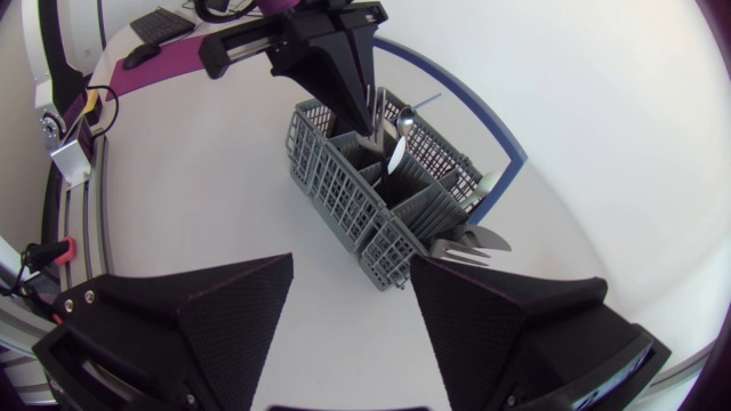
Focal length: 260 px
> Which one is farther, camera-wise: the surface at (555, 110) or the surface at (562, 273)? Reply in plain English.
Probably the surface at (555, 110).
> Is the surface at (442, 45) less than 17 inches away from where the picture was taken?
Nope
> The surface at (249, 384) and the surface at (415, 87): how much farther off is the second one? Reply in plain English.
That's about 23.0 inches.
